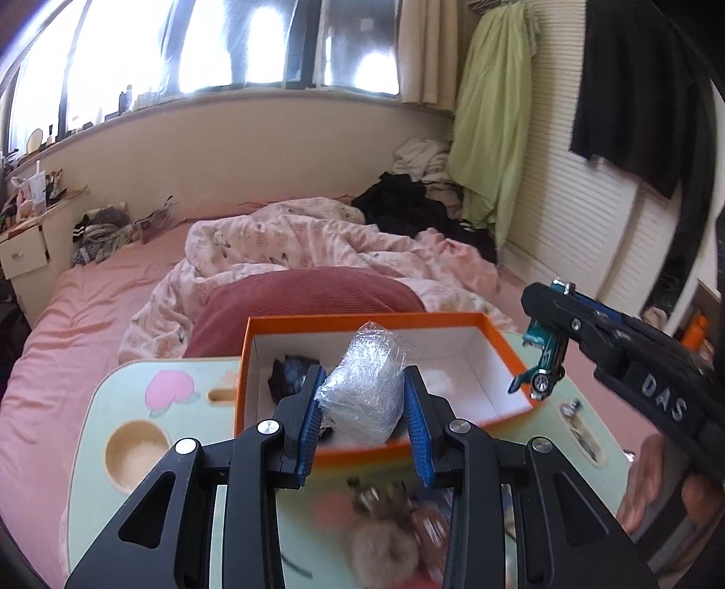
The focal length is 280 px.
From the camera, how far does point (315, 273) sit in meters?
0.35

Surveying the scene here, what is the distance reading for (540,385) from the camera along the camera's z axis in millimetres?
128

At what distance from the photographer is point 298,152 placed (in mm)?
1078

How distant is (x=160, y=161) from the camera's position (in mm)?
861

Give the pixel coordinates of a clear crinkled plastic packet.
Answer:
(363,394)

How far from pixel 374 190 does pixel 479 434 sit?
3.800ft

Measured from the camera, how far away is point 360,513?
0.535ft

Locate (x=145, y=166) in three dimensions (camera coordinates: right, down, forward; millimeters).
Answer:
(-947, -596, 838)

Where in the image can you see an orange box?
(363, 321)

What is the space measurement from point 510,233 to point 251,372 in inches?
44.29

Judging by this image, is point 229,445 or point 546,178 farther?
point 546,178

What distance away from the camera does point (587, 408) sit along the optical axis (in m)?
0.25

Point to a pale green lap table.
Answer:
[91, 453]

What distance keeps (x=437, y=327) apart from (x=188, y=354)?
28.1 centimetres

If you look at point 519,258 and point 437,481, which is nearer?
point 437,481

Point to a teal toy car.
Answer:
[544, 358]

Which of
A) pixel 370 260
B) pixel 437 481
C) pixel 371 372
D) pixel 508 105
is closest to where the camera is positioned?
pixel 437 481

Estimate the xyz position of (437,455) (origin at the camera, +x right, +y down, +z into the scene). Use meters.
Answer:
(0.022, 0.043, 0.068)

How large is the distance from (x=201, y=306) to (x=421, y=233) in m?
0.63

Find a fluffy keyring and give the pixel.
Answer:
[385, 544]

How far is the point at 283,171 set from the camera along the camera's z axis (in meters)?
1.10

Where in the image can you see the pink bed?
[91,290]

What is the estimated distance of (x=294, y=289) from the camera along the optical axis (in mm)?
332
